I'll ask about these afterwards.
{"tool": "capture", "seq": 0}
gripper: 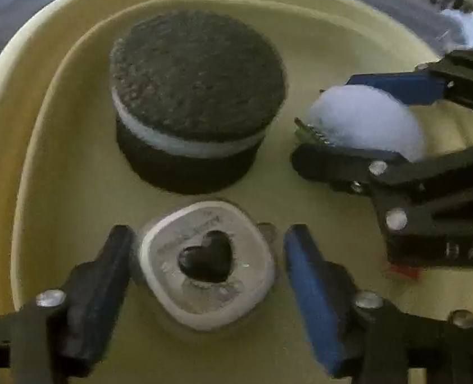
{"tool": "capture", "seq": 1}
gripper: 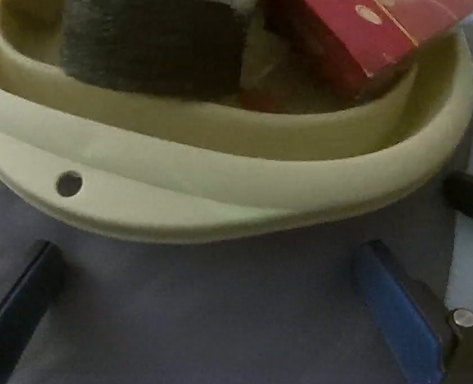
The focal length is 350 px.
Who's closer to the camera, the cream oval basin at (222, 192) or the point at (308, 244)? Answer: The cream oval basin at (222, 192).
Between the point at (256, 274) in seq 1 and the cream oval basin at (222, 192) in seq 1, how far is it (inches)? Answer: Looks like 2.6 inches.
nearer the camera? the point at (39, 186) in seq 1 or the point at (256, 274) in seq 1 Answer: The nearer one is the point at (39, 186) in seq 1.
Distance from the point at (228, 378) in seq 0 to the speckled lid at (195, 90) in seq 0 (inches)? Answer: I'd say 4.2 inches.
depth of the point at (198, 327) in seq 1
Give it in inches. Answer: Roughly 4.6 inches from the viewpoint.
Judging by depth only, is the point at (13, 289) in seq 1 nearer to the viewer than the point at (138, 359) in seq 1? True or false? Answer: true
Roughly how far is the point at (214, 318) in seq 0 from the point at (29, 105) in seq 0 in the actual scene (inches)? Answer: Close to 4.3 inches.
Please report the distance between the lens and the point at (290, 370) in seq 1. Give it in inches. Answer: The camera is 4.4 inches from the point at (290, 370) in seq 1.
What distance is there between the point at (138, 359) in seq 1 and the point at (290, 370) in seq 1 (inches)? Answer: ~2.1 inches
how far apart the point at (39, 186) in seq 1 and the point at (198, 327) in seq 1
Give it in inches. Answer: Close to 2.9 inches.
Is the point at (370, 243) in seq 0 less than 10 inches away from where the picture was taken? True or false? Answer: true
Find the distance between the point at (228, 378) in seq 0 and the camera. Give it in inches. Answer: I'd estimate 4.7 inches.
